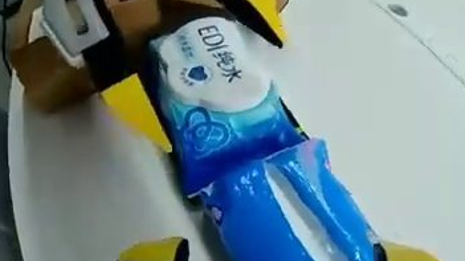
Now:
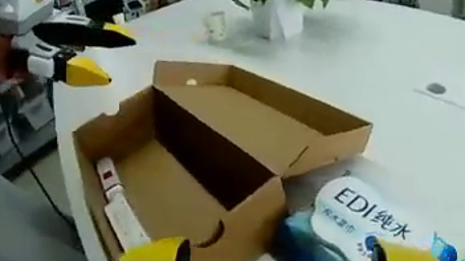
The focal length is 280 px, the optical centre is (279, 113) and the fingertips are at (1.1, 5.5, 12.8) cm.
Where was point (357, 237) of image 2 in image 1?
[187, 63]
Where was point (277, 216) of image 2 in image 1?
[146, 33]
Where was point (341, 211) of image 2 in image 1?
[194, 40]
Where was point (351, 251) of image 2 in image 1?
[175, 72]
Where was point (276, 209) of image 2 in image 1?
[146, 26]
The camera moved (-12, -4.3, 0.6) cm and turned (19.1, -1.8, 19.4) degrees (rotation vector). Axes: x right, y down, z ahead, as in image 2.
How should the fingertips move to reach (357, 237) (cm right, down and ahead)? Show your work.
In image 1: (187, 63)
Lens distortion: too large to triangulate
Depth by eye ~ 19.5 cm
Right of the camera ~ 6.0 cm
Down from the camera ~ 9.6 cm
Offset = (right, down, depth) - fingertips = (6.0, 9.6, 19.5) - (1.1, 5.5, 12.8) = (4.9, 4.1, 6.7) cm
Between the fingers? no
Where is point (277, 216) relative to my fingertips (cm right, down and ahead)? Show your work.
In image 1: (146, 33)
Lens distortion: too large to triangulate
Depth by eye ~ 24.6 cm
Right of the camera ~ -0.2 cm
Down from the camera ~ 9.5 cm
Offset = (right, down, depth) - fingertips = (-0.2, 9.5, 24.6) - (1.1, 5.5, 12.8) = (-1.3, 4.0, 11.8) cm
Between the fingers? no
